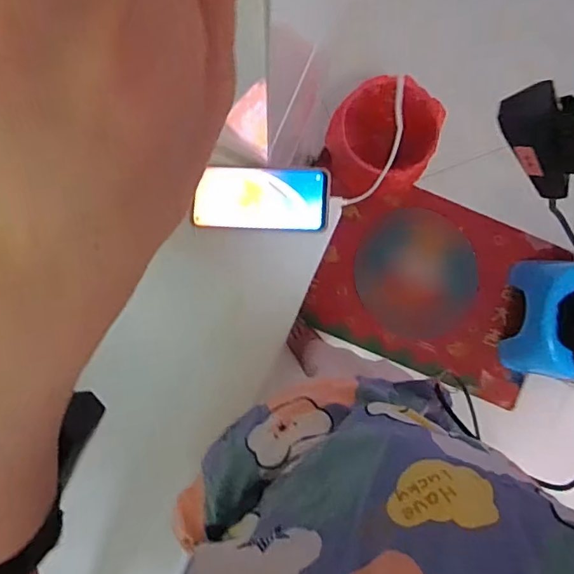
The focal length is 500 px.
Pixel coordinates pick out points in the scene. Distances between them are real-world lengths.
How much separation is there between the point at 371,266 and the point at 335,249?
13.6 centimetres

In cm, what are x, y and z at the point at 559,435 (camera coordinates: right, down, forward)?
(69.4, 37.9, 128.8)

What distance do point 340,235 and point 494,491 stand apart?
1101 millimetres

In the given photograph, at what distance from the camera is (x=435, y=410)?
1.578 feet

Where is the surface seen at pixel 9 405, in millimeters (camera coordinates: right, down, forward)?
(-97, 41, 172)

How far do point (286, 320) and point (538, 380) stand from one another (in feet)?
3.256

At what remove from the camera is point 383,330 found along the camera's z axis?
142.4cm

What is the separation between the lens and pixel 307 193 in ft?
1.873

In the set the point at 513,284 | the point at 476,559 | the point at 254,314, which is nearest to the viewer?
the point at 476,559

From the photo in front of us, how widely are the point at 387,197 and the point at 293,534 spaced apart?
1.151 m

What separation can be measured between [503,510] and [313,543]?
0.116 metres

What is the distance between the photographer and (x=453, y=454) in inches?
13.45

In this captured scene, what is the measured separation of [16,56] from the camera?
83 mm

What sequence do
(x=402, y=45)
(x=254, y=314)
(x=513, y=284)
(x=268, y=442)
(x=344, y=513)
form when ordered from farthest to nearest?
(x=402, y=45) > (x=513, y=284) > (x=254, y=314) > (x=268, y=442) > (x=344, y=513)

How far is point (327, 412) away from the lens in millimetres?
461

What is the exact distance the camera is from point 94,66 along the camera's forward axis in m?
0.085

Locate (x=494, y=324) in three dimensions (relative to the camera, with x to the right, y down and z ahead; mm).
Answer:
(563, 102, 1354)

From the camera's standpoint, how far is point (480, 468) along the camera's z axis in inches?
12.83

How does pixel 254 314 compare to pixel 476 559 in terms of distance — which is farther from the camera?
pixel 254 314

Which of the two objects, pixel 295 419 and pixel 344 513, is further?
pixel 295 419

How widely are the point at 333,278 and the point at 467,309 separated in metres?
0.379

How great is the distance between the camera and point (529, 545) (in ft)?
0.837
